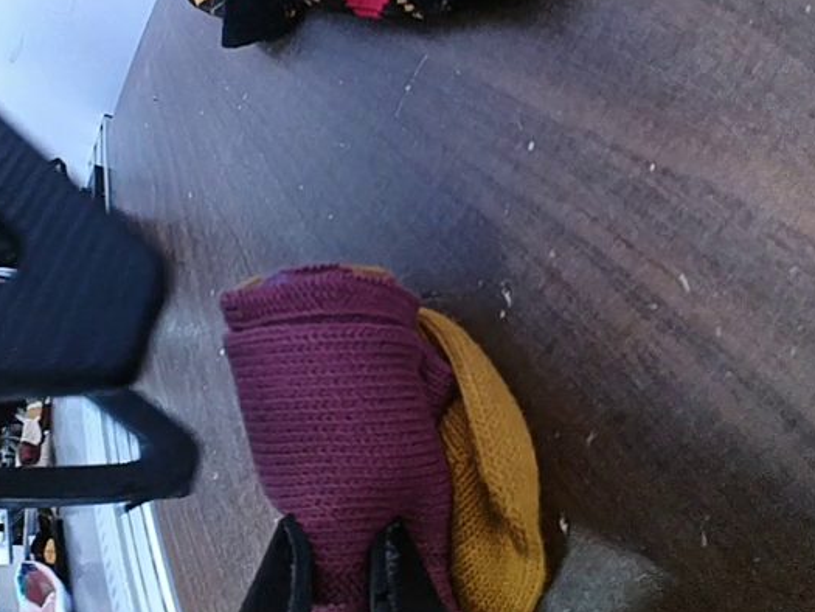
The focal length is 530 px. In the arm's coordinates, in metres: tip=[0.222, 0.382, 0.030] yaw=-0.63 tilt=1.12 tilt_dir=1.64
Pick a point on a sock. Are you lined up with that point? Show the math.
Sock: at (329, 353)
Where the gripper would land if lowered vertically: (421, 524)
Error right in the picture ≈ 0.015 m, after correcting for the viewing angle (in raw pixels, the point is left of the landing spot)
Error up in the picture ≈ 0.033 m
Picture right, in the arm's axes = (cos(yaw), sin(yaw)) = (cos(-0.63), sin(-0.63)) = (0.808, -0.589)
Picture up, in the arm's axes = (-sin(yaw), cos(yaw)) = (0.589, 0.808)
Move = error right × picture right + error up × picture up = 0.015 × (0.808, -0.589) + 0.033 × (0.589, 0.808) = (0.032, 0.018) m
Target = tip + move = (0.222, 0.382) + (0.032, 0.018) = (0.254, 0.400) m
Length of the move = √(0.032² + 0.018²) = 0.037 m
Lined up (within 0.02 m)? 0.037 ≥ 0.02, so no
